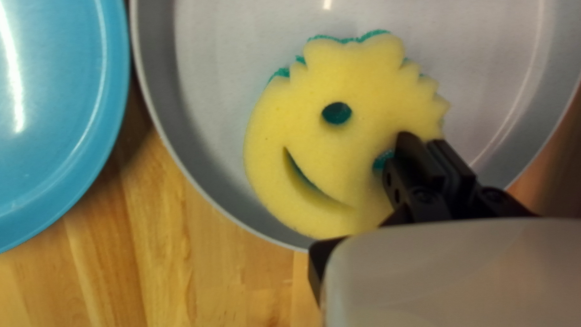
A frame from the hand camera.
Quick one: depth of the spot at x=184, y=282 (m)? Roughly is fine. I'd say 0.22 meters.
If you measured from the camera, how much farther would the spot at x=446, y=50 be than the sponge at x=344, y=163 (m)? Roughly is fine. Estimated 0.04 meters.
What's the range from the camera to the grey plate at x=211, y=90 (m)? Roughly is fine. Looks like 0.18 meters.
Taking 0.27 meters as the threshold, is the spot at x=365, y=24 beyond it from the camera? no
Estimate the distance between the camera and the spot at x=510, y=283. (in m) Roughly is fine. Around 0.06 meters.
what is the distance from camera to the spot at x=233, y=292 minus the distance to the spot at x=135, y=219
(in m) Roughly is fine. Estimated 0.04 meters.
Range to the spot at x=220, y=222 (m)? Roughly is fine. I'd say 0.21 meters.
